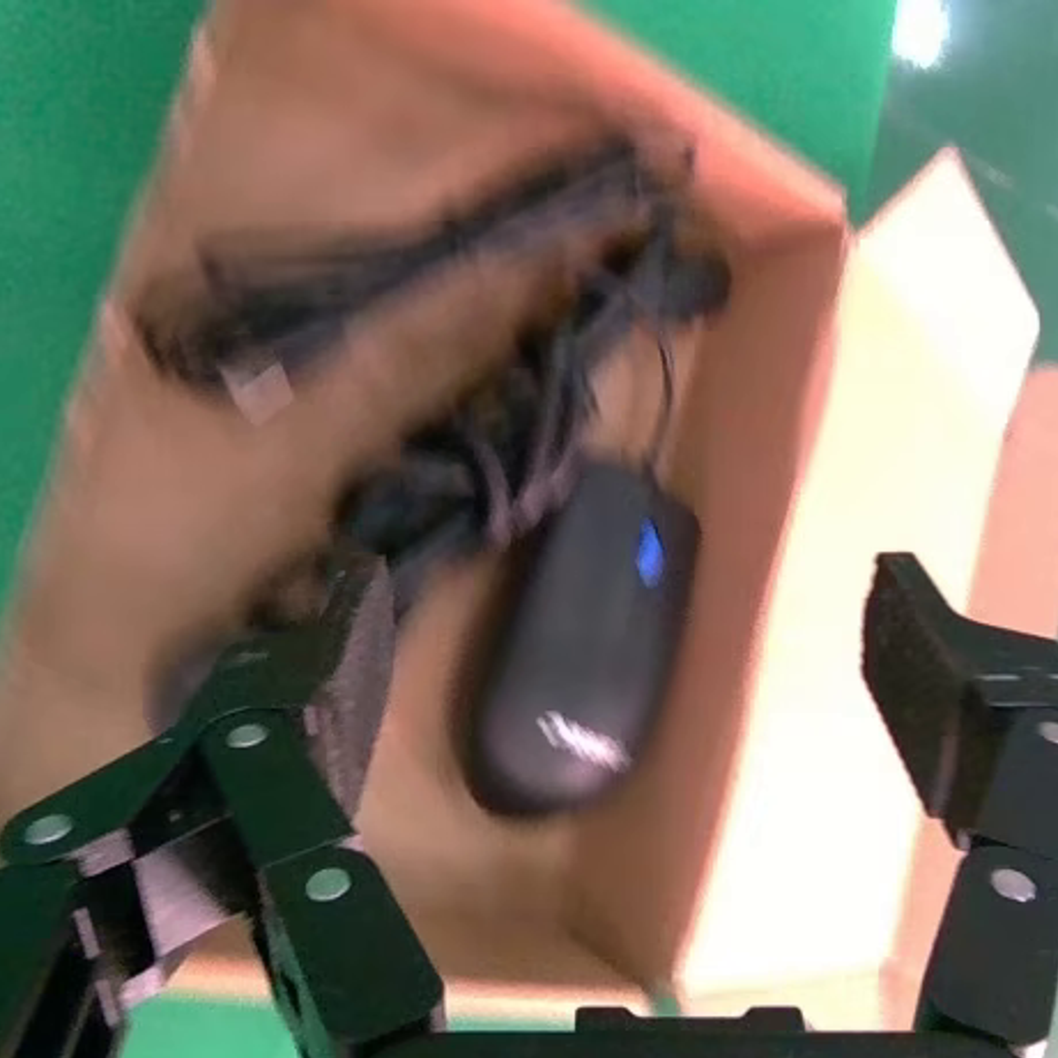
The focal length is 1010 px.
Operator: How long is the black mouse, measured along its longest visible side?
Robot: approx. 10.9 cm
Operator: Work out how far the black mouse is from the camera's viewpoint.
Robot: approx. 29.2 cm
